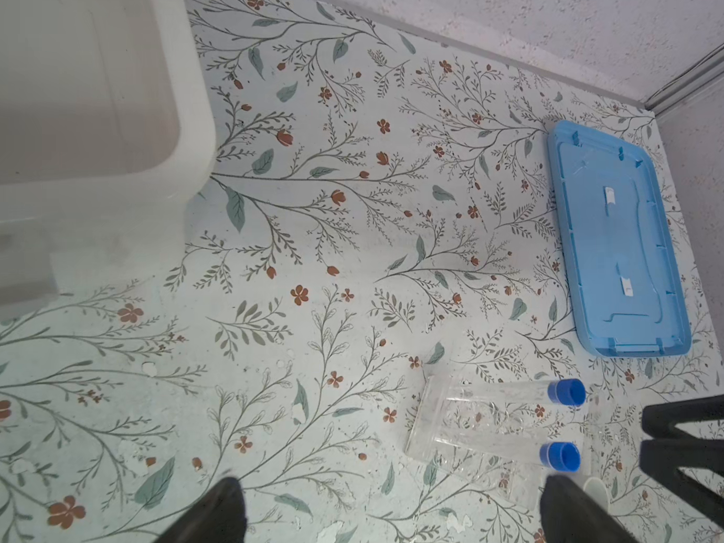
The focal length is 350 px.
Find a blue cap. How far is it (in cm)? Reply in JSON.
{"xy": [559, 454], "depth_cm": 20.5}
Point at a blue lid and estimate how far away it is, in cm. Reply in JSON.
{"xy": [625, 288], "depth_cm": 52.8}
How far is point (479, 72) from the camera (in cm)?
49.9
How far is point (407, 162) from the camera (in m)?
0.411
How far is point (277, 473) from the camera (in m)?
0.288
